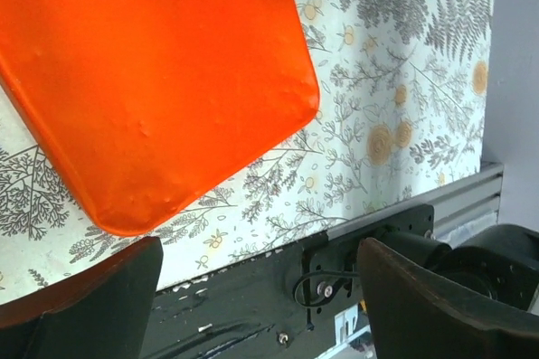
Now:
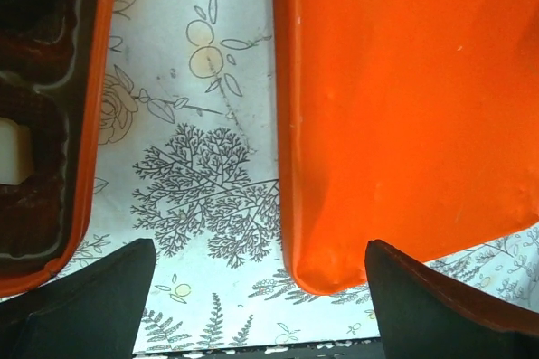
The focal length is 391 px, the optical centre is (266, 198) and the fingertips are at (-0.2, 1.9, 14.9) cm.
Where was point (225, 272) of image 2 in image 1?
[31, 246]
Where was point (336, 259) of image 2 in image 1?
[137, 199]
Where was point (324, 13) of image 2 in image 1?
out of view
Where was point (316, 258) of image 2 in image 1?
[113, 202]
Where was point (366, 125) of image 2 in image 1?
[94, 72]
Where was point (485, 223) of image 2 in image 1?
[268, 128]
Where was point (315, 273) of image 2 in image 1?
[119, 217]
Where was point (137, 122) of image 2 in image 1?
out of view
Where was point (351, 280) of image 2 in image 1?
[163, 214]
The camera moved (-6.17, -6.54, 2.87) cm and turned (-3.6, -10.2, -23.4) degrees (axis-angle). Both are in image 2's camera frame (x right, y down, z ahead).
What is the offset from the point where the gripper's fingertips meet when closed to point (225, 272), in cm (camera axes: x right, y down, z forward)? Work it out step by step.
Same point in image 1: (31, 246)
Lens distortion: small
With the camera's turn undone = (31, 246) rotated by (3.6, 10.2, 23.4) degrees = (121, 143)
Shift in y = 143 - 272 = -129 px
Pixels from centre = 143 - 198 = -55 px
Depth = (focal length * move down - pixels from centre * move ahead) / shift = (391 * (-6.54) - (-55) * 2.87) / (-129) = (-2557.14 - (-157.85)) / (-129) = -2399.29 / (-129) = 18.6 cm
Right of the camera = (x - centre x) * depth / focal length = (225 - 266) * 18.6 / 391 = -2.0 cm
Down from the camera = (y - centre y) * depth / focal length = (272 - 198) * 18.6 / 391 = 3.5 cm
Offset = (right, down, depth) - fingertips = (-2.0, 3.5, 18.6) - (-0.2, 1.9, 14.9) = (-1.8, 1.6, 3.7) cm
Is that point where the fingertips would close? no
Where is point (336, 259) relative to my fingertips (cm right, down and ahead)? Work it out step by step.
Same point in image 1: (137, 199)
Lens distortion: small
With the camera's turn undone = (137, 199) rotated by (3.6, 10.2, 23.4) degrees = (223, 140)
Shift in y = 140 - 259 = -119 px
Pixels from centre = 140 - 198 = -58 px
Depth = (focal length * move down - pixels from centre * move ahead) / shift = (391 * (-6.54) - (-58) * 2.87) / (-119) = (-2557.14 - (-166.46)) / (-119) = -2390.68 / (-119) = 20.1 cm
Right of the camera = (x - centre x) * depth / focal length = (336 - 266) * 20.1 / 391 = 3.6 cm
Down from the camera = (y - centre y) * depth / focal length = (259 - 198) * 20.1 / 391 = 3.1 cm
Offset = (right, down, depth) - fingertips = (3.6, 3.1, 20.1) - (-0.2, 1.9, 14.9) = (3.8, 1.2, 5.2) cm
Is that point where the fingertips would close? no
